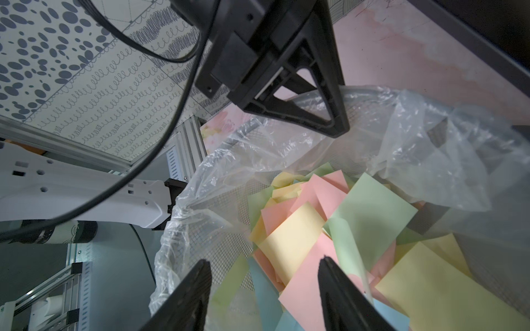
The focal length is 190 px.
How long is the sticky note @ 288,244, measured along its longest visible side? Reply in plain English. 2.8 inches or so.
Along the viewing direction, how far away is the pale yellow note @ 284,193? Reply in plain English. Its depth is about 8.9 inches.
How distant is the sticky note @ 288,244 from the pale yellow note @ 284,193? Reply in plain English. Somewhere around 2.1 inches.
